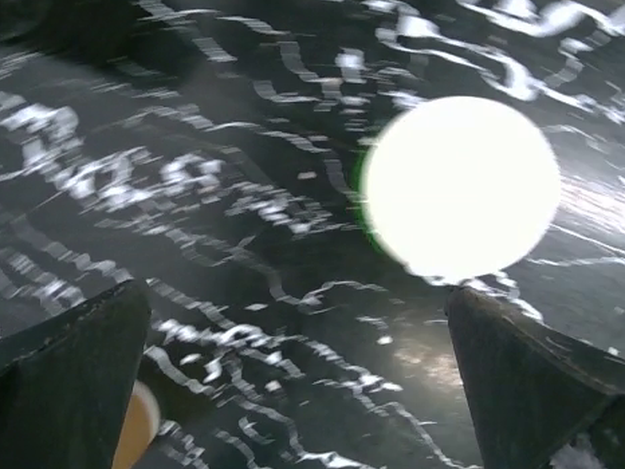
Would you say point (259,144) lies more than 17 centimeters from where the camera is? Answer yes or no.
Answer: yes
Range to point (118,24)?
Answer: Depth: 0.365 meters.
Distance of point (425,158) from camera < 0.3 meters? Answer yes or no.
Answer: yes
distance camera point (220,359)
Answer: I'd estimate 0.395 meters.
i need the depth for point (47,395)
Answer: Estimated at 0.090 meters.
